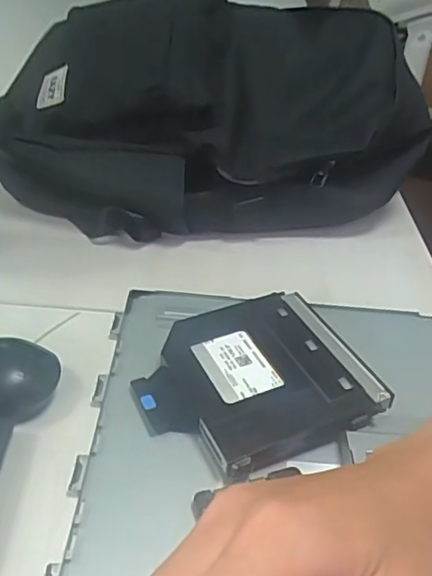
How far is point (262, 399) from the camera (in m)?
0.39
